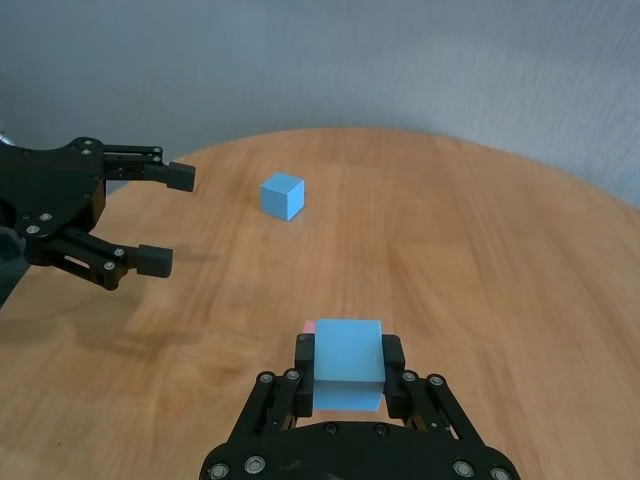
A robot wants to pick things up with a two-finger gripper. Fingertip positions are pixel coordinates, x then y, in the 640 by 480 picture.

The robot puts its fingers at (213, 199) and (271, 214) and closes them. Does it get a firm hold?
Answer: No

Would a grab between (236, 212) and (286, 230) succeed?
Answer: No

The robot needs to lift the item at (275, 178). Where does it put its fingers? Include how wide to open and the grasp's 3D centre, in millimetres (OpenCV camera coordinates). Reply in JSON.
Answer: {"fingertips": [[252, 199], [311, 212]], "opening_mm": 61, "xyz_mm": [-37, -35, 378]}

